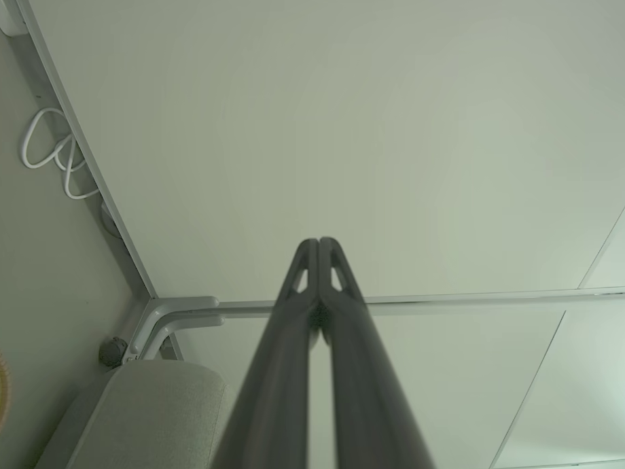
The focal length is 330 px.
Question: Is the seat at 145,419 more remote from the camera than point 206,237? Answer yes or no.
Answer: No.

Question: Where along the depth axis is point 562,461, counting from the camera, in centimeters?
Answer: About 145.3 cm.

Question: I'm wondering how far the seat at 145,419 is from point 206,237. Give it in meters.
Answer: About 0.386 m.

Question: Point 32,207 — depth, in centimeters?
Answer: About 63.2 cm.

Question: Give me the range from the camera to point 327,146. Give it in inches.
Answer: About 26.2 in.

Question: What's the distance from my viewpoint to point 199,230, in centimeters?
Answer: About 79.8 cm.

